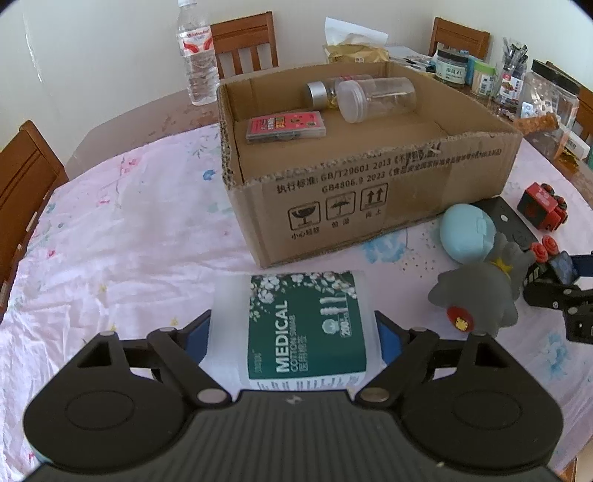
<question>What gripper opening do I need for the green label at [305, 325]? Tell me briefly.</question>
<answer>About 5.2 cm across.</answer>
<question>How far is the cardboard box at [303, 198] from where the picture was taken? Tell me briefly.</question>
<answer>Around 15.6 cm.</answer>
<question>distance the cardboard box at [303, 198] and the green label at [305, 325]
Tell me briefly.</question>
<answer>About 7.2 cm.</answer>
